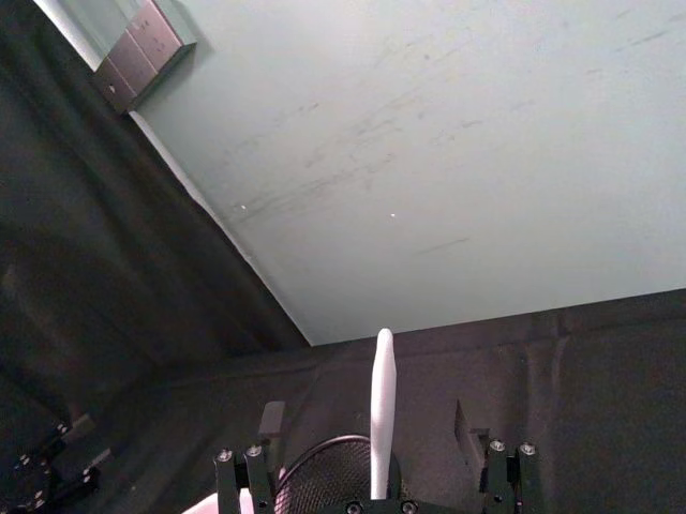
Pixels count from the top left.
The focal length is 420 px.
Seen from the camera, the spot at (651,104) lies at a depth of 535 mm.
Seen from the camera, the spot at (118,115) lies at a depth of 892 mm.
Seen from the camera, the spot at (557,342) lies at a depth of 367 mm.
